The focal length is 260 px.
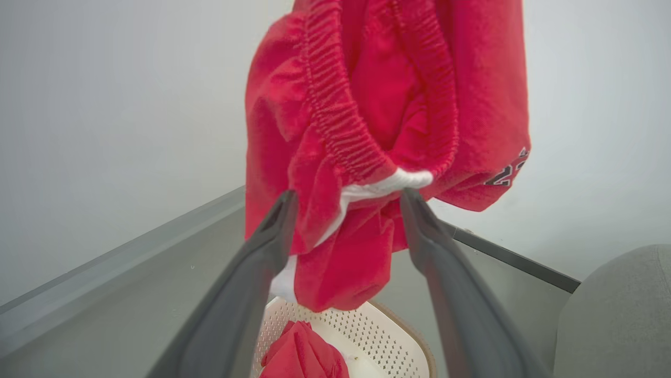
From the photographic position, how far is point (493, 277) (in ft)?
2.41

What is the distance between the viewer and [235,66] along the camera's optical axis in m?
0.75

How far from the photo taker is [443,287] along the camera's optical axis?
71mm

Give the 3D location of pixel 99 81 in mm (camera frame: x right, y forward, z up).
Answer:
(-493, 522, 225)

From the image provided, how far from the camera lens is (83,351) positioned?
48.2cm

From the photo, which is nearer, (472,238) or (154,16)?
(154,16)

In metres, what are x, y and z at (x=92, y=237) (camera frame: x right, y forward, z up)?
(-0.601, 0.623, -0.121)

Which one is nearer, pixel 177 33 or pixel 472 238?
pixel 177 33

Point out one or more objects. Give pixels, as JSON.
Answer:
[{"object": "red garment", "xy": [377, 105]}]

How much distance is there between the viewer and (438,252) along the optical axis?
7.8 centimetres

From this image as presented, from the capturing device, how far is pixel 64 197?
54.6cm

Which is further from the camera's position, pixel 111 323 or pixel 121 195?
pixel 121 195

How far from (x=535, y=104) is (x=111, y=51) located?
0.92m

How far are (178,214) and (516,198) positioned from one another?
3.157 ft

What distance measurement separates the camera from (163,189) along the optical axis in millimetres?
721

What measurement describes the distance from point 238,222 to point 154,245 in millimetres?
231

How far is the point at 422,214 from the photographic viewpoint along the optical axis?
92mm

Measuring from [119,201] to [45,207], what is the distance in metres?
0.14
